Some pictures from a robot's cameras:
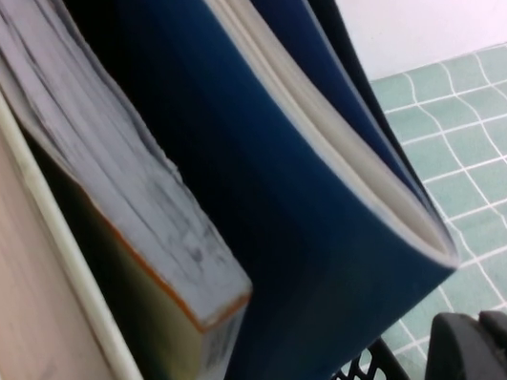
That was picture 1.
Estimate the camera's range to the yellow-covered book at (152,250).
11.5 centimeters
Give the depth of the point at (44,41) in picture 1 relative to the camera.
13.9 centimeters
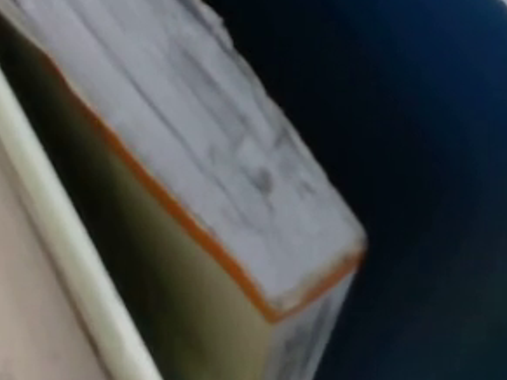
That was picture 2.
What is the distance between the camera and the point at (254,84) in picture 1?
11.8 centimeters
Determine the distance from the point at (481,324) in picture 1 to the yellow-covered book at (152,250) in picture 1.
6.4 centimeters
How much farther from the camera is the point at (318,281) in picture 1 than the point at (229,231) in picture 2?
2.9 centimeters
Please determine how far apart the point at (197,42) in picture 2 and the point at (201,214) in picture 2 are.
2.1 centimeters
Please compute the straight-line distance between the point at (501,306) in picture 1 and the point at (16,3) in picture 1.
43.4 centimeters
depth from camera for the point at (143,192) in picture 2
12.0 centimeters
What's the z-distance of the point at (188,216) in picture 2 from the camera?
11.3 centimeters
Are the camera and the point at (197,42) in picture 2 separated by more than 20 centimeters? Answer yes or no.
No
